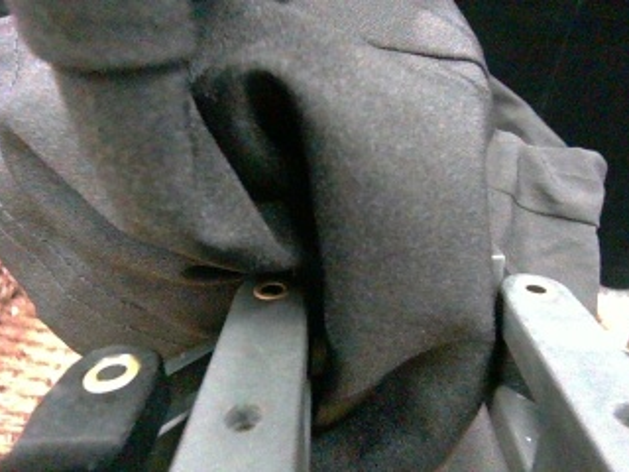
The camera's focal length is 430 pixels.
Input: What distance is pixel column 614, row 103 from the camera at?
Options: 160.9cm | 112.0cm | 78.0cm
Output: 78.0cm
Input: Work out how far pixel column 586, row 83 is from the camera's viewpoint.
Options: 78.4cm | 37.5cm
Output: 78.4cm
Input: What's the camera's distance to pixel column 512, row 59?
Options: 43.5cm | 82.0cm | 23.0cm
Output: 82.0cm
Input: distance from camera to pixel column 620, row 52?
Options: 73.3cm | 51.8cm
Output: 73.3cm
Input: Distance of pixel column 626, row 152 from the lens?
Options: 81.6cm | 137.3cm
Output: 81.6cm
